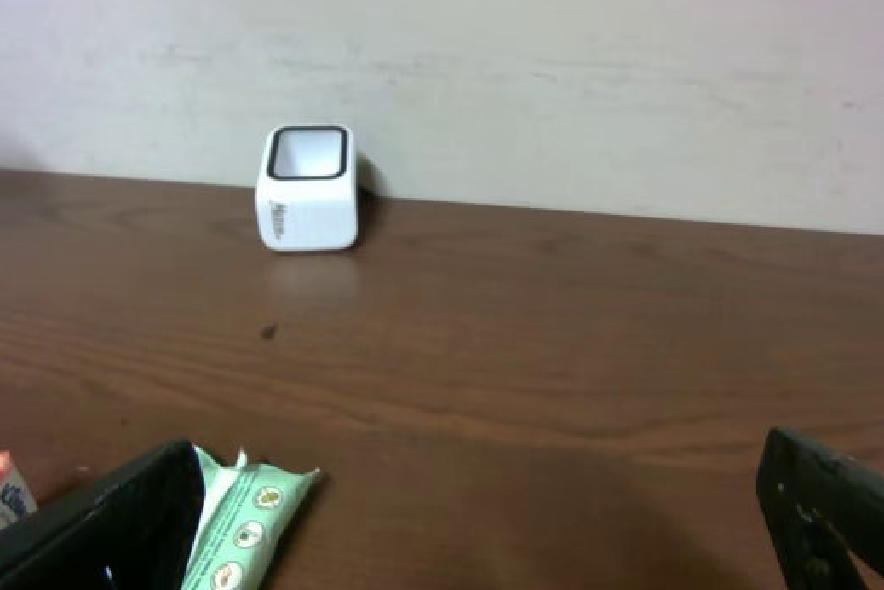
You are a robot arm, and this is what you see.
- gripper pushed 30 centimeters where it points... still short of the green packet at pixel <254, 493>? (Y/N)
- N
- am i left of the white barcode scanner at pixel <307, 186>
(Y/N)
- N
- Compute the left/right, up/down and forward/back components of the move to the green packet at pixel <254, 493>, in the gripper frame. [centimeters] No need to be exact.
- 10 centimeters left, 12 centimeters down, 12 centimeters forward
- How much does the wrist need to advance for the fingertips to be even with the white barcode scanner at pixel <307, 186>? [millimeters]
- 405 millimeters
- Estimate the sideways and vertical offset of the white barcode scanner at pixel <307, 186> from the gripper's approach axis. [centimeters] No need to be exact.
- 15 centimeters left, 6 centimeters down
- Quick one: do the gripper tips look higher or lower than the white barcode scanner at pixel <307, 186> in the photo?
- lower
